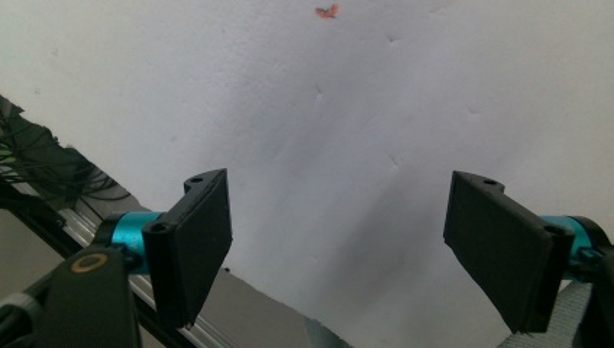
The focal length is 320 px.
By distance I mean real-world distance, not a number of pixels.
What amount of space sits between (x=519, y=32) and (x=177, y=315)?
14.1cm

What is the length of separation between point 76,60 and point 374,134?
158mm

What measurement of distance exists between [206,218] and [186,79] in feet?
0.303

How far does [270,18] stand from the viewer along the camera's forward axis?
5.26 inches

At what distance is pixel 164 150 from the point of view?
160 millimetres

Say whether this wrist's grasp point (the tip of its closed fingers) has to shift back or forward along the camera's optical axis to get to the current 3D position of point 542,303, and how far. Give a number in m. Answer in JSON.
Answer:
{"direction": "back", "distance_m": 0.046}

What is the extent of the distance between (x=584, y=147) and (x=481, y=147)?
35 millimetres

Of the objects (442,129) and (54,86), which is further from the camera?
(54,86)

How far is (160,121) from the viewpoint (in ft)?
0.516

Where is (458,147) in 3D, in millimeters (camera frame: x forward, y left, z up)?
(125, -60, 11)

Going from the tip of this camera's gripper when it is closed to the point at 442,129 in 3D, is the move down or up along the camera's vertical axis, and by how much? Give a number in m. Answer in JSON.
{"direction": "up", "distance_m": 0.025}

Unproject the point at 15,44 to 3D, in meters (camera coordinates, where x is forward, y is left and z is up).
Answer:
(0.171, 0.160, 0.071)

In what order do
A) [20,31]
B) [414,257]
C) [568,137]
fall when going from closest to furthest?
[568,137] < [414,257] < [20,31]

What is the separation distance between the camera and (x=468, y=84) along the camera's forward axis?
0.120 metres

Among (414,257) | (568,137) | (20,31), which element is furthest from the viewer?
(20,31)

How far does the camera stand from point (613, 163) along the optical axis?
4.48 inches

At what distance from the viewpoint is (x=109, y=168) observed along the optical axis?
17.1cm

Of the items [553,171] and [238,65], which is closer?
[553,171]

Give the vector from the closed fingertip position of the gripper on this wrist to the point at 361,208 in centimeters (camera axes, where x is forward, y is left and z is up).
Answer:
(2.7, -1.4, -0.8)

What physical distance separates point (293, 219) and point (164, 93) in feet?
0.289

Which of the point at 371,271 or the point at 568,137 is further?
the point at 371,271

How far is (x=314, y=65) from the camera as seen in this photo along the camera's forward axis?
133mm

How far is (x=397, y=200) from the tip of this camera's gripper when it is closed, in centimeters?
3.7

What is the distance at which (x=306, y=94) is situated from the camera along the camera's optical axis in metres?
0.136

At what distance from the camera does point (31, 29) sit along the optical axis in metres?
0.167

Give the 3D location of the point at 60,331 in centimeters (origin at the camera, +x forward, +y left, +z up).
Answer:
(4.8, 3.8, -2.4)

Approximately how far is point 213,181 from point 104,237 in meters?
0.030
